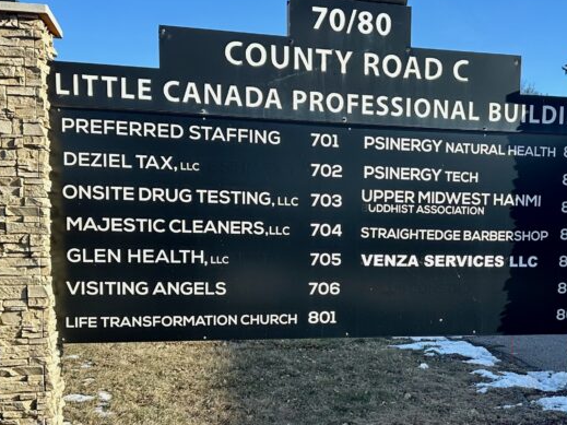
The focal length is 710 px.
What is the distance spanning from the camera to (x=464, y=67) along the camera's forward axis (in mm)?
4154

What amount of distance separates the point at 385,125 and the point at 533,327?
1.54 metres

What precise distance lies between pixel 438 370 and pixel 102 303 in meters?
4.87

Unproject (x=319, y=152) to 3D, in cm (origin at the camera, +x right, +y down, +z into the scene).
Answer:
(22, -34, 413)

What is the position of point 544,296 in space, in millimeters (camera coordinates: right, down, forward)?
(1615, 514, 4181)

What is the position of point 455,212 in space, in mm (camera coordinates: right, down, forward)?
(1034, -3, 4186)

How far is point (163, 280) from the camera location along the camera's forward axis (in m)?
4.05

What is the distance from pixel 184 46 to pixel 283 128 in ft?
2.21

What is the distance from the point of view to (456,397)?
659cm

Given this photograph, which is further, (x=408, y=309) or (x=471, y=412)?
(x=471, y=412)

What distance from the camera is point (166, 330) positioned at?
13.3ft

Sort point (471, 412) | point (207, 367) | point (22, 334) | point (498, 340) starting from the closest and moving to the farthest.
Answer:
1. point (22, 334)
2. point (471, 412)
3. point (207, 367)
4. point (498, 340)

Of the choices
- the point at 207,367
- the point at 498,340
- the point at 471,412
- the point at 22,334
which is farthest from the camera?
the point at 498,340

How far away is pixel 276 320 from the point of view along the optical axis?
13.4ft

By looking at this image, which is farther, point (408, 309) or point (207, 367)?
point (207, 367)

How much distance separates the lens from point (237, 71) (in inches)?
160

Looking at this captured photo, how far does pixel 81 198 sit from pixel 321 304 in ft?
4.68

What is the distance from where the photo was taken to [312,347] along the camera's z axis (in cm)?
948

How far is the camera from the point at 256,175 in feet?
13.4

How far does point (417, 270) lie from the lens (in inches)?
165

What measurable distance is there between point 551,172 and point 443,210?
28.6 inches

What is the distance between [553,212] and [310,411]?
3119 millimetres
